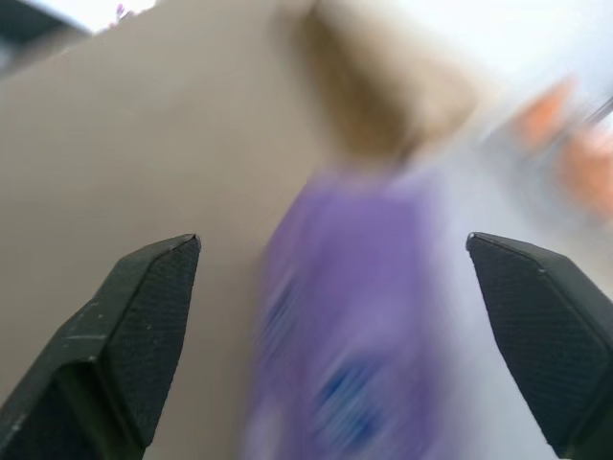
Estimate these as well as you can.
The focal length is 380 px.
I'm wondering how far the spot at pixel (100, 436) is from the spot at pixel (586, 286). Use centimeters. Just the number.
8.8
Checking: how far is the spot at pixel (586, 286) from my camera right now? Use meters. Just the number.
0.069
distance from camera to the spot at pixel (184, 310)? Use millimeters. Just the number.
91
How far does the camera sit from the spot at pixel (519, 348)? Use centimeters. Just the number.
8.0
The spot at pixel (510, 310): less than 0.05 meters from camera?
nope
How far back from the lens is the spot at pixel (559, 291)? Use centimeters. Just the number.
6.7
